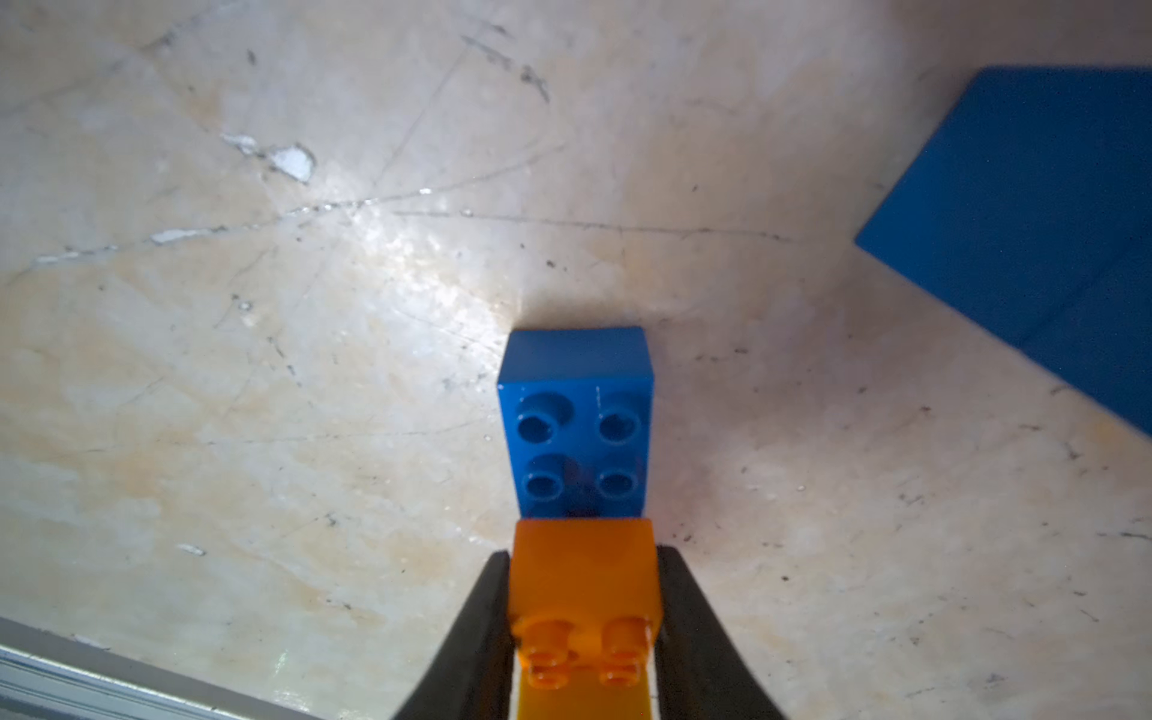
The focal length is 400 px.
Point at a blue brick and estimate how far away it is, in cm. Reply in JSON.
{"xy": [573, 386], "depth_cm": 8.4}
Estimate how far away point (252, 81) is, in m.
0.07
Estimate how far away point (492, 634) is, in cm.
7.1
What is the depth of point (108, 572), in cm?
14.5
